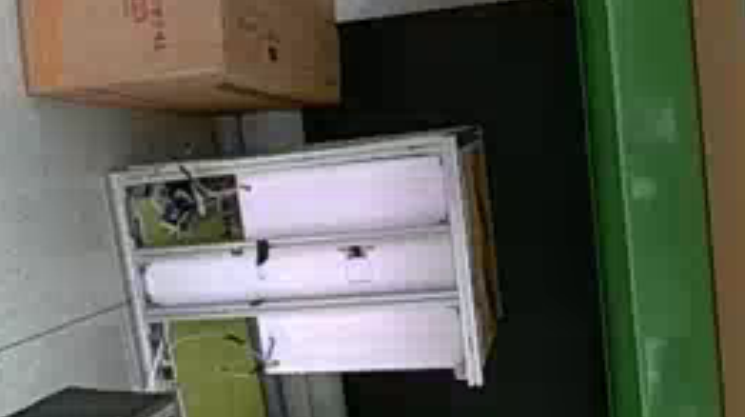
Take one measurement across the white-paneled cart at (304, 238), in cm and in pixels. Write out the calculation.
Real span: about 33.3 cm
Edges: (294, 151), (320, 369)
Apparent span = sqrt((320 - 294)^2 + (369 - 151)^2) = 220 px
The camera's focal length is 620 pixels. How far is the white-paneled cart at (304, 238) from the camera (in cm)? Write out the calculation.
Depth = focal length * real span / apparent span = 620 * 33.3 / 220 = 93.8 cm
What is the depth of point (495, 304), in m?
1.06
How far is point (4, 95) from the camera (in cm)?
76.6
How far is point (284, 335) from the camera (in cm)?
93.5
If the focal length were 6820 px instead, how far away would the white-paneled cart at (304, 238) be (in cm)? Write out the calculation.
Depth = focal length * real span / apparent span = 6820 * 33.3 / 220 = 1032.3 cm
